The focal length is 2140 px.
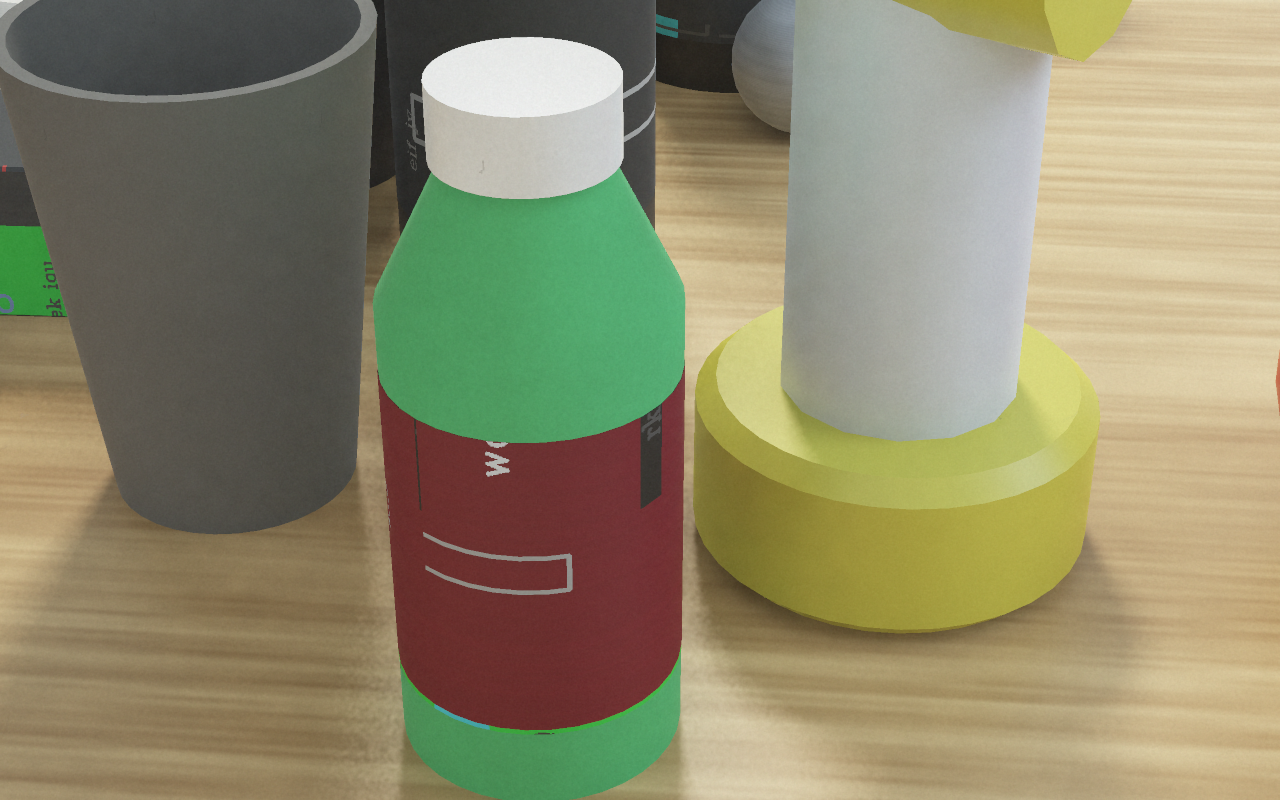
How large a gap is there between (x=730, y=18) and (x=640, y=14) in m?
0.117

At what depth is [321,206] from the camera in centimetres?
39.6

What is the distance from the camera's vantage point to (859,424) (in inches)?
15.53

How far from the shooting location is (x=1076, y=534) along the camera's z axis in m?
0.409

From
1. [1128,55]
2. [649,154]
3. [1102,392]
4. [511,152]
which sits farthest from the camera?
[1128,55]

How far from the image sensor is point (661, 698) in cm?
36.6

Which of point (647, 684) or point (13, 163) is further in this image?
point (13, 163)

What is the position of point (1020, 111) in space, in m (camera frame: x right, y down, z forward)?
(0.065, -0.049, 0.366)

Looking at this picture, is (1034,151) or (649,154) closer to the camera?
(1034,151)

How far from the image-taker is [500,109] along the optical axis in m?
0.309

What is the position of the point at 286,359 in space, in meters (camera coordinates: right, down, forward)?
(-0.067, -0.008, 0.409)

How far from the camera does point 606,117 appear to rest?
31.4 centimetres

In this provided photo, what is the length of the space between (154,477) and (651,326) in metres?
0.140

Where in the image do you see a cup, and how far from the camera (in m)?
(206, 237), 0.386 m

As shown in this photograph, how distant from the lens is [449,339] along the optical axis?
1.050 ft

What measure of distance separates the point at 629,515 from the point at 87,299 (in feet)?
0.412

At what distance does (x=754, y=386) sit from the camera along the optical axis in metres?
0.410

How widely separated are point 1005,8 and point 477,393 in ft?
0.338
